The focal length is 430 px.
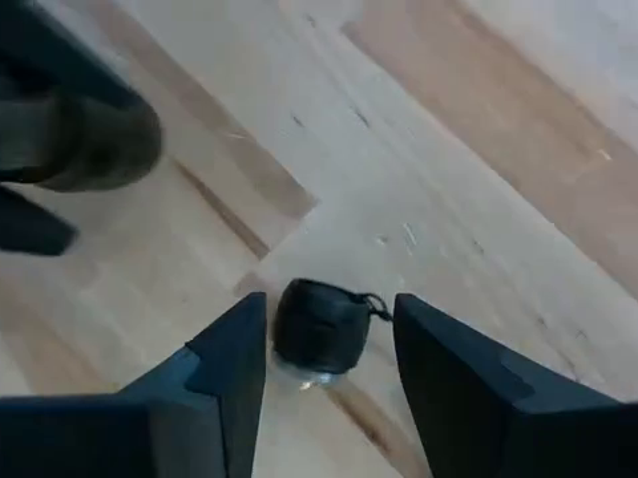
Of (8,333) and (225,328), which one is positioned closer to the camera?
(225,328)

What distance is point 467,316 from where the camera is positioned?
13.3 centimetres

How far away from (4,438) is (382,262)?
4.44 inches

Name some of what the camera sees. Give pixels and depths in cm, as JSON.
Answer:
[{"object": "small black end cap", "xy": [320, 325], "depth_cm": 12.4}]

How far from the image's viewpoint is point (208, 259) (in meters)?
0.147

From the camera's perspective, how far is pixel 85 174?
0.101 metres

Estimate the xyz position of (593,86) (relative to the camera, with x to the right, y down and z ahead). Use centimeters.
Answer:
(7.8, -4.3, 12.5)

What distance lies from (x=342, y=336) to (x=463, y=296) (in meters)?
0.039

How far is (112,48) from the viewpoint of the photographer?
152 mm

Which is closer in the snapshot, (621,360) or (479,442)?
(479,442)

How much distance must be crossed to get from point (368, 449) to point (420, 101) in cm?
11.1

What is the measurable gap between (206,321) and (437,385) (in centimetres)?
9.2

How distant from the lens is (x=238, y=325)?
84 mm

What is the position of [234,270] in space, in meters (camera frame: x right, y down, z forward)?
(-0.029, 0.011, 0.146)

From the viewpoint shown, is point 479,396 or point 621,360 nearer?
point 479,396

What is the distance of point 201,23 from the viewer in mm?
146

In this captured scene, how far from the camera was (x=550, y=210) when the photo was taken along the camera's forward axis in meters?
0.128

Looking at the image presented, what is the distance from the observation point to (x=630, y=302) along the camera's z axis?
0.409 ft
